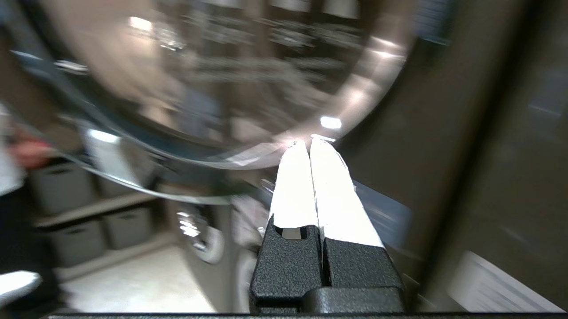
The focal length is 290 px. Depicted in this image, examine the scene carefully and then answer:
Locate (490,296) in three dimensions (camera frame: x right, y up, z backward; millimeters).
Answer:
(276, -186, -388)

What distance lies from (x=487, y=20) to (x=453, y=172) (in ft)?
0.682

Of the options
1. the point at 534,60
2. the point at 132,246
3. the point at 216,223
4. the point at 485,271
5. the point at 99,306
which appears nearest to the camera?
the point at 534,60

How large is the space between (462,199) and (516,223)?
8.3 centimetres

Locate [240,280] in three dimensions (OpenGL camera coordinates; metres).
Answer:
(-0.177, -0.464, -1.098)

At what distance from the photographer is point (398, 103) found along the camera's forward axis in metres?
0.461

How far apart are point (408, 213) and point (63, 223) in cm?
180.6

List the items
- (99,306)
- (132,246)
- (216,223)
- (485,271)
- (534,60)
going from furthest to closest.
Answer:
(132,246)
(99,306)
(216,223)
(485,271)
(534,60)

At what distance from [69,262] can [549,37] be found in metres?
2.209

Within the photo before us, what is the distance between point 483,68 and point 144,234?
6.638ft

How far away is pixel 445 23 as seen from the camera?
1.242 feet

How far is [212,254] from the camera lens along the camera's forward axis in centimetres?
139.3

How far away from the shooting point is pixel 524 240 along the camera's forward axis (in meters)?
0.344

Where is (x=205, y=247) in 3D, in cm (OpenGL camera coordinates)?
(-40.5, -43.7, -143.3)

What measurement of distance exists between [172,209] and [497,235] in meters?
1.774

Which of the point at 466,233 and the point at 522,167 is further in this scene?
the point at 466,233

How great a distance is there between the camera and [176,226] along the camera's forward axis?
1.875 m

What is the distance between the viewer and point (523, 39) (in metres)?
0.335

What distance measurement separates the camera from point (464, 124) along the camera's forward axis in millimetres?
403

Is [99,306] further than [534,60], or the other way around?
[99,306]

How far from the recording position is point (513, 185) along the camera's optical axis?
0.348m

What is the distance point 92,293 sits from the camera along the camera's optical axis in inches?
64.22

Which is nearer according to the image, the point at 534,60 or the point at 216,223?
the point at 534,60
